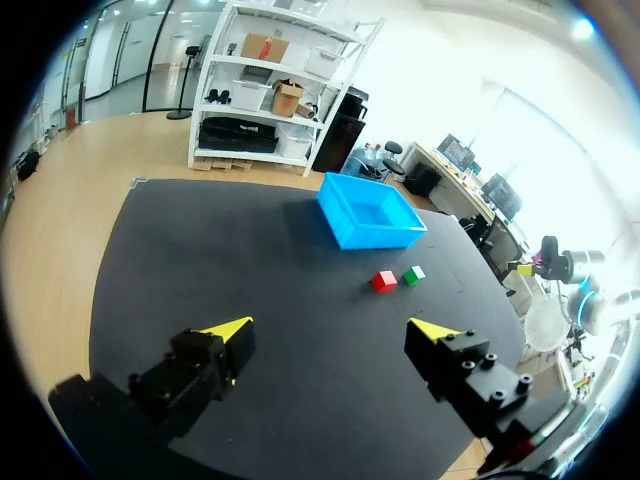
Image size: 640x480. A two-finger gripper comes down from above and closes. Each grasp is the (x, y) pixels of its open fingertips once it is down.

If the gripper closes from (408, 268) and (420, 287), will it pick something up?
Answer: Yes

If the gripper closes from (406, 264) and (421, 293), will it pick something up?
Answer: Yes

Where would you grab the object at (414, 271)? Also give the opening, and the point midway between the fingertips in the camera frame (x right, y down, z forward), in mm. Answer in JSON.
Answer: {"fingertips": [[403, 265], [420, 291]], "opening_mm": 69, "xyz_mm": [176, 72, 426]}

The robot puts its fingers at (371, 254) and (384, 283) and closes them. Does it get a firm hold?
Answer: No

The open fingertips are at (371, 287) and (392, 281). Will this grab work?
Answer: Yes

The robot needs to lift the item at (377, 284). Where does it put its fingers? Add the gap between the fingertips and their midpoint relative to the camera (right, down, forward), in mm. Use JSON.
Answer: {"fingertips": [[375, 269], [387, 300]], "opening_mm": 70, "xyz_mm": [96, 73, 376]}

